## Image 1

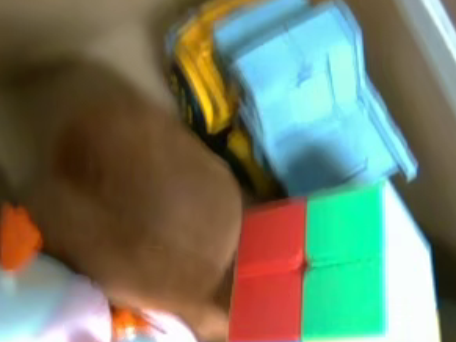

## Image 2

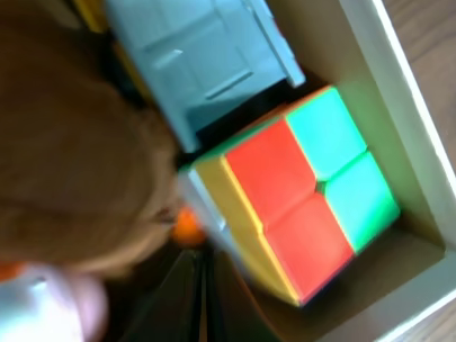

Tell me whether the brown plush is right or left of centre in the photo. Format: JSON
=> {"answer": "left"}
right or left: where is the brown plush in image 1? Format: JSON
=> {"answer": "left"}
